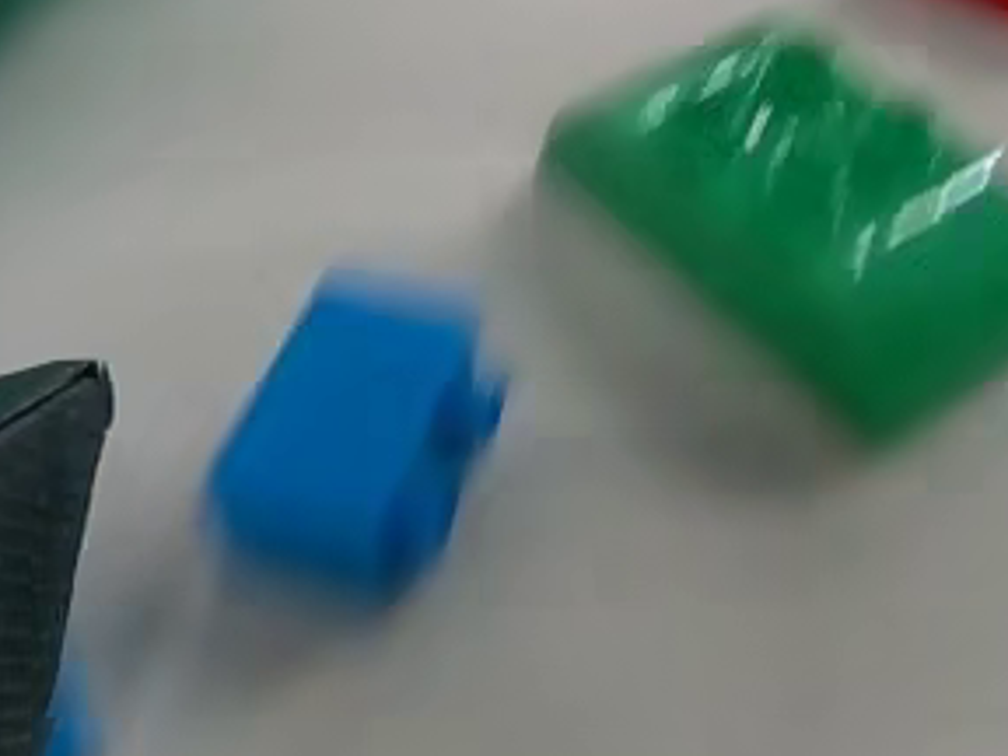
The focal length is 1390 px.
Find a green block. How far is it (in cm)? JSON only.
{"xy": [866, 239], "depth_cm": 16.0}
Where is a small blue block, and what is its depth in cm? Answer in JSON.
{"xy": [334, 481], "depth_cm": 14.1}
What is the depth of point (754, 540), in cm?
14.9
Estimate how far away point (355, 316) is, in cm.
15.6
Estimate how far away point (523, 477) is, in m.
0.157
